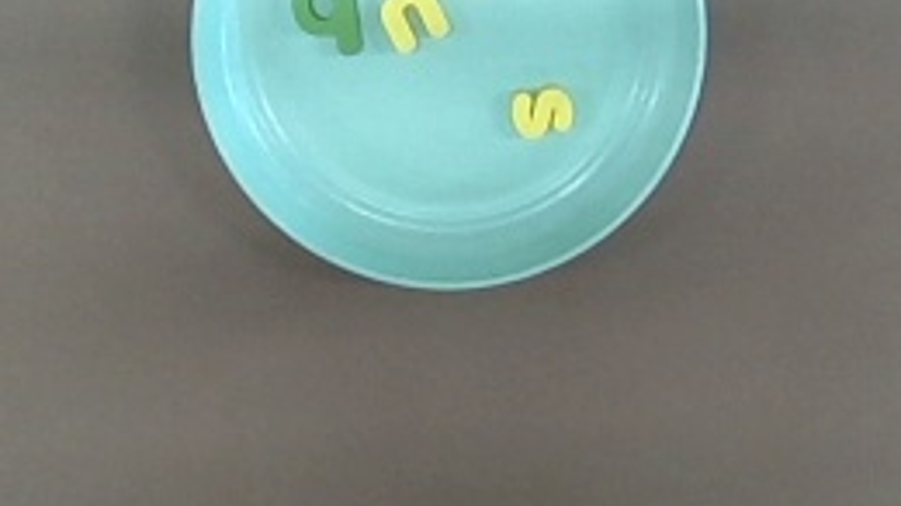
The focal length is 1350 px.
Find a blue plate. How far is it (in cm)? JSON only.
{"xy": [448, 19], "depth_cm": 53.2}
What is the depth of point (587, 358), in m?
0.58
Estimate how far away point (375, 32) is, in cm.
53.4
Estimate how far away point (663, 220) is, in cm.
56.3
